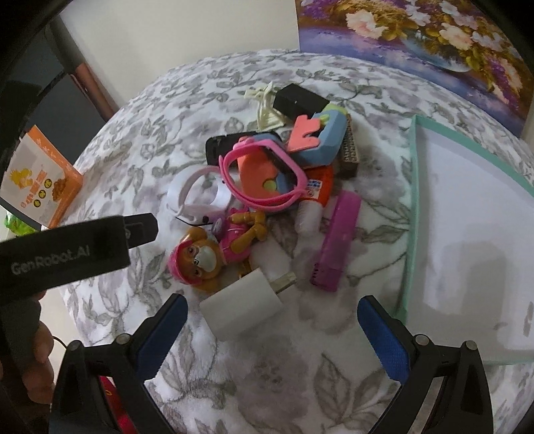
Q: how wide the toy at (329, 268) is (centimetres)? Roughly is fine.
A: 2 cm
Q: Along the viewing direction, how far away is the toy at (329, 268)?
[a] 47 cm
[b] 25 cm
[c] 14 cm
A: c
